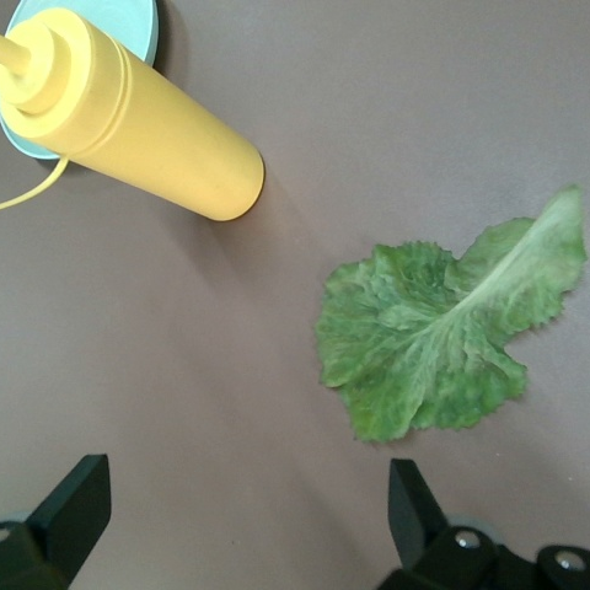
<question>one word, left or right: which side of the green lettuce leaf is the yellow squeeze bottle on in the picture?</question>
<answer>left</answer>
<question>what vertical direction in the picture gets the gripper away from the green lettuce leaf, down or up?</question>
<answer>down</answer>
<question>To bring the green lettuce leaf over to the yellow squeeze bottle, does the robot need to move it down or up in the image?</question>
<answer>up</answer>
